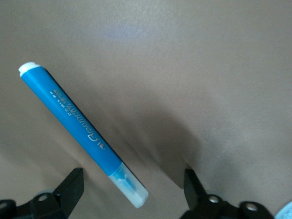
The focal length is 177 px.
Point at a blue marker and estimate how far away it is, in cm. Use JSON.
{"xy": [82, 133], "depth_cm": 12.7}
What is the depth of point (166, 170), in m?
0.14
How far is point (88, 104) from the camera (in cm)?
13.2
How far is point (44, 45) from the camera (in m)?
0.12
